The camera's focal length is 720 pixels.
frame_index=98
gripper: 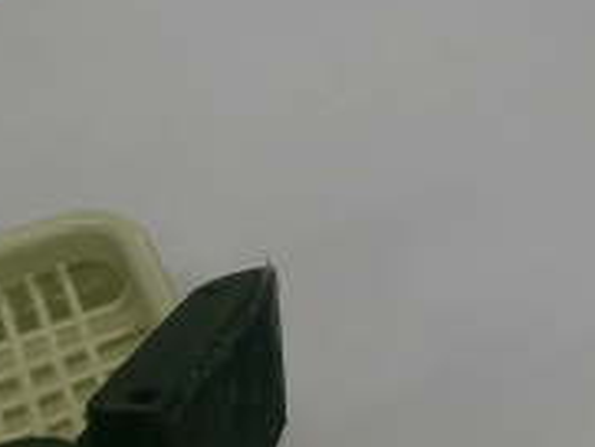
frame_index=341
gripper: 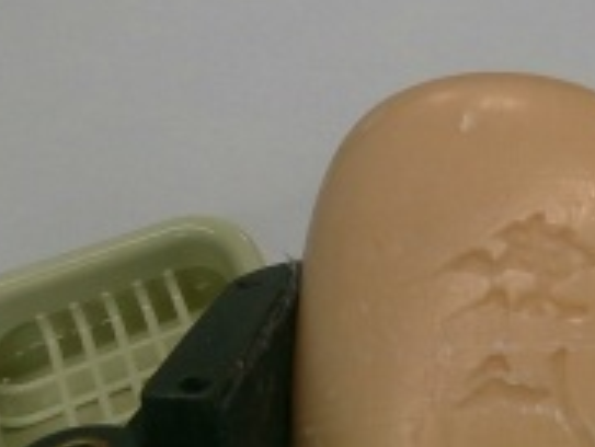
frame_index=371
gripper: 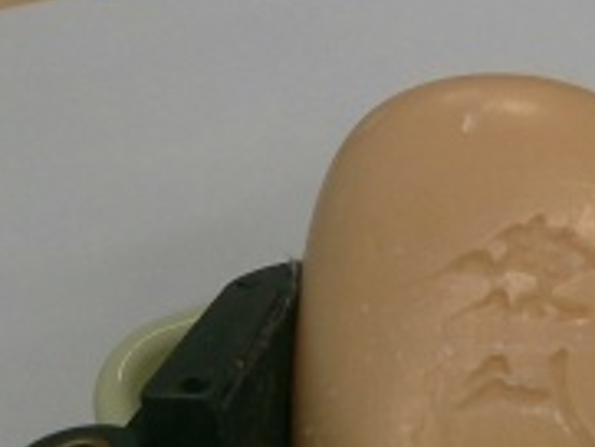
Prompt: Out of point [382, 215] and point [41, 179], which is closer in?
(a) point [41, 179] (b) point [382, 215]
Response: (b) point [382, 215]

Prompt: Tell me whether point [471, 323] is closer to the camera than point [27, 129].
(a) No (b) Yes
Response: (b) Yes

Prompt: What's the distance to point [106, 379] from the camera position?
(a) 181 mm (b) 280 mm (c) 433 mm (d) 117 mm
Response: (a) 181 mm

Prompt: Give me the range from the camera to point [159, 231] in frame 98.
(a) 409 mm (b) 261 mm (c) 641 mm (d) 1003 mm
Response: (b) 261 mm

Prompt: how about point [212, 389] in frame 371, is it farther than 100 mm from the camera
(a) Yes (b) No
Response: (b) No

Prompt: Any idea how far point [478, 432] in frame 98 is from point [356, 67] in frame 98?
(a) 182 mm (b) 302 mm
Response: (a) 182 mm

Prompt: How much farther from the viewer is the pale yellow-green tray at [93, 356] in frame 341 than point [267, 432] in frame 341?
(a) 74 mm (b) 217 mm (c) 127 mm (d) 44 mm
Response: (c) 127 mm

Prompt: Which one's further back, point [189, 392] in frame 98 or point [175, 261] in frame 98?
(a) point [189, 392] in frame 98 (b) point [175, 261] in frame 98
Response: (b) point [175, 261] in frame 98

